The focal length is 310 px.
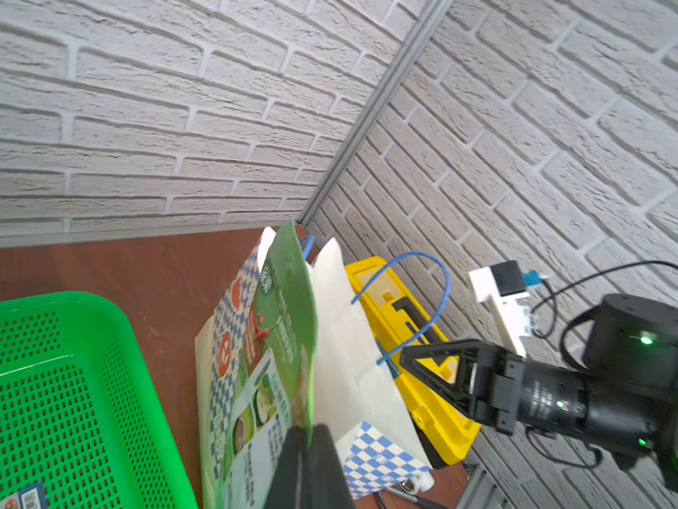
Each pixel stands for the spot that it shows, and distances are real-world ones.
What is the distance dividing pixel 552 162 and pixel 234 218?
664 millimetres

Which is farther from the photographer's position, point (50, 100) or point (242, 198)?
point (242, 198)

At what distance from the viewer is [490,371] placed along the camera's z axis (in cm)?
31.1

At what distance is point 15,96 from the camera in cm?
35.6

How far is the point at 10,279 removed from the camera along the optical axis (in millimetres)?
409

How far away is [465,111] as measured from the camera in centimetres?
66.4

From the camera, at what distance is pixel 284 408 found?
0.117m

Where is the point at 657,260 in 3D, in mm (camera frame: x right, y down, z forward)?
(472, 8, 515)

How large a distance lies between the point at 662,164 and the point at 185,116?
2.426 feet

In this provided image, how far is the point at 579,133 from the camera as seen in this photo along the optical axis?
1.826 ft

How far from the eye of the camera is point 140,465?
0.341 meters

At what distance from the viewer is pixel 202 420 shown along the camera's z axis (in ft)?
1.376

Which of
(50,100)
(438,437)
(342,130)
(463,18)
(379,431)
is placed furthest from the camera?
(342,130)

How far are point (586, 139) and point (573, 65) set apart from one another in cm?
11.6

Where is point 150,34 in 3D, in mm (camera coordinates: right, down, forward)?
(-259, -281, 406)

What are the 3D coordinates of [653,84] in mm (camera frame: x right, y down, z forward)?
(452, -232, 500)

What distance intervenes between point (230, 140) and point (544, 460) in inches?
32.95

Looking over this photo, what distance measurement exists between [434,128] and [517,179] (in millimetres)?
197

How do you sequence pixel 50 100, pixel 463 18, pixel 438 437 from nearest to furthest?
pixel 50 100
pixel 438 437
pixel 463 18

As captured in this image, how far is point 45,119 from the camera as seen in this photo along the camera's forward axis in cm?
39.3

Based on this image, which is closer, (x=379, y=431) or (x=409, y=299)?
(x=379, y=431)

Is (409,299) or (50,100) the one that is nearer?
(50,100)

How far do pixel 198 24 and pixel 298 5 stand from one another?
162 millimetres
